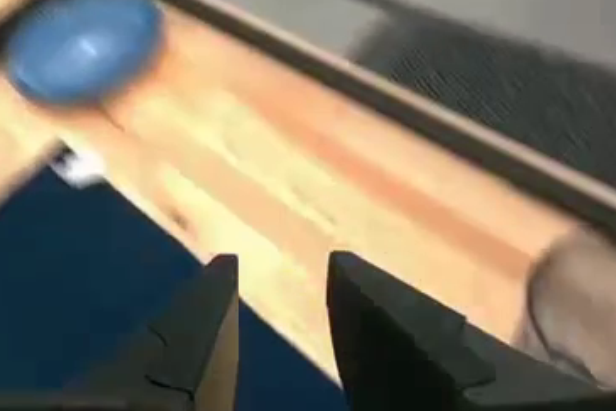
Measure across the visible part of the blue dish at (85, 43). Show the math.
True size ≈ 21.1 cm
Edge pixels: (16, 86), (154, 0)
Apparent size = √((154 − 16)² + (86 − 0)²) = 163 px
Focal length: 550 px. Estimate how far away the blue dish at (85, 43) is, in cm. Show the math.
Distance = focal length × true size ÷ apparent size = 550 × 21.1 ÷ 163 = 71.2 cm
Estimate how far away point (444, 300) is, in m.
0.456
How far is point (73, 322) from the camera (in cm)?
51.4
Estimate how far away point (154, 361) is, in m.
0.063
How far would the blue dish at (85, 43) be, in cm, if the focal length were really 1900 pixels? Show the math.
Distance = focal length × true size ÷ apparent size = 1900 × 21.1 ÷ 163 = 246.0 cm
